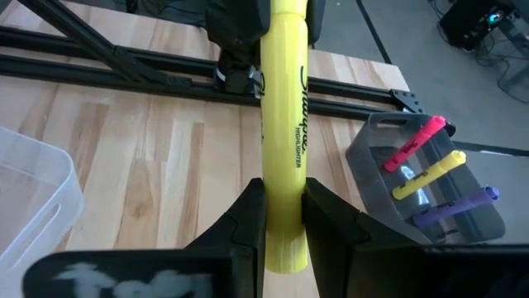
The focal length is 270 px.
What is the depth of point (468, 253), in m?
0.036
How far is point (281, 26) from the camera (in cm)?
8.9
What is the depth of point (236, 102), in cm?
43.3
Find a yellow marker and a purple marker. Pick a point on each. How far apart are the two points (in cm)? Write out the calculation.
Yellow marker: at (283, 42), depth ≈ 9.0 cm
Purple marker: at (485, 195), depth ≈ 31.0 cm
Offset across the image ≈ 26.9 cm
Depth offset = 31.0 − 9.0 = 22.0 cm
Total distance = √(offset across the image² + depth offset²) = √(26.9² + 22.0²) = 34.8 cm
